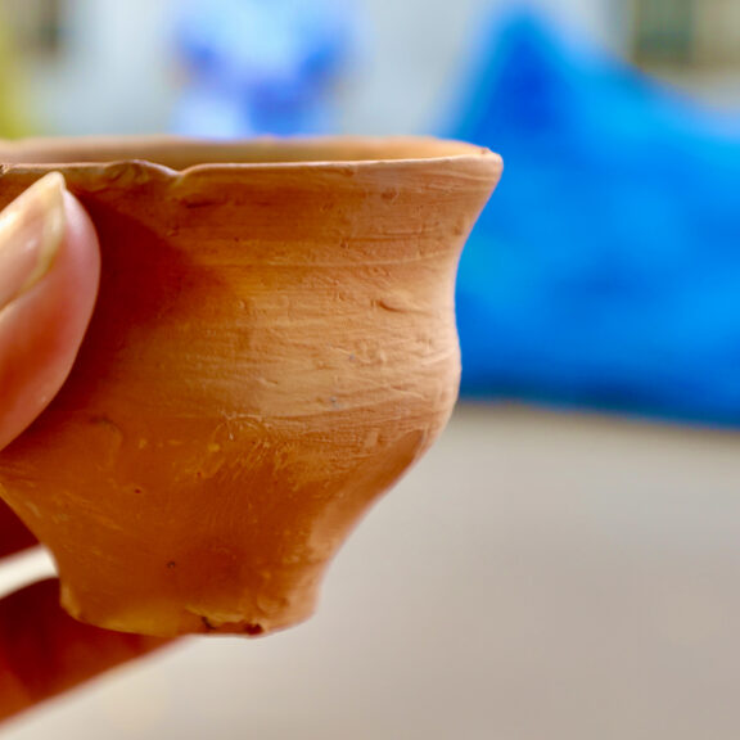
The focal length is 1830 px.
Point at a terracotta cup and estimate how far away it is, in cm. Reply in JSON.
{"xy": [225, 360], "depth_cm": 18.4}
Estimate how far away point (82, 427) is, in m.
0.188
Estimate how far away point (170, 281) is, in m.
0.183
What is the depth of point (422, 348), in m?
0.196
